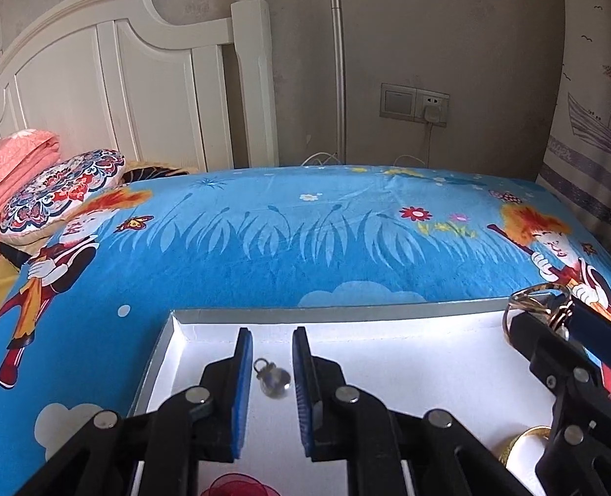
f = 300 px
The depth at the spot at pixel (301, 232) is 30.9 cm.
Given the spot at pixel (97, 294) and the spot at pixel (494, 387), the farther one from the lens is the spot at pixel (97, 294).
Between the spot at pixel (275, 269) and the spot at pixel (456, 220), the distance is 22.7 cm.
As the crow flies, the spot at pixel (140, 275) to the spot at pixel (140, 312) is 4.8 cm.
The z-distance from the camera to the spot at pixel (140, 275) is 25.2 cm.
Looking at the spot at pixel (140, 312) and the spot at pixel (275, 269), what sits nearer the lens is the spot at pixel (140, 312).
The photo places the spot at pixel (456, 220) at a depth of 33.5 cm.
